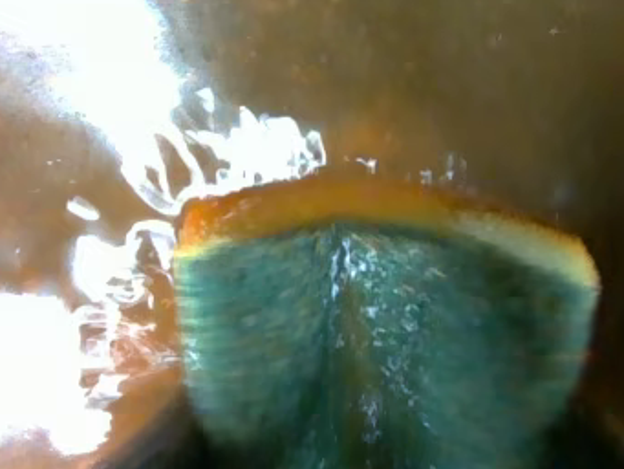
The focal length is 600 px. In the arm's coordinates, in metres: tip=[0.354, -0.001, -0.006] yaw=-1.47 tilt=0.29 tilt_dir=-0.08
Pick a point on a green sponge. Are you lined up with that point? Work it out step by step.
Green sponge: pixel (379, 343)
Spot straight below the gripper: (374, 370)
Error right in the image ≈ 0.001 m
Error up in the image ≈ 0.007 m
Image right, in the arm's axes = (cos(yaw), sin(yaw)) = (cos(-1.47), sin(-1.47)) = (0.101, -0.995)
Image up, in the arm's axes = (-sin(yaw), cos(yaw)) = (0.995, 0.101)
Move = error right * image right + error up * image up = 0.001 * (0.101, -0.995) + 0.007 * (0.995, 0.101) = (0.007, 0.000) m
New position = tip + move = (0.354, -0.001) + (0.007, 0.000) = (0.361, -0.001) m
Length of the move = sqrt(0.007^2 + 0.000^2) = 0.007 m
Lined up (within 0.02 m)? 0.007 < 0.02, so yes
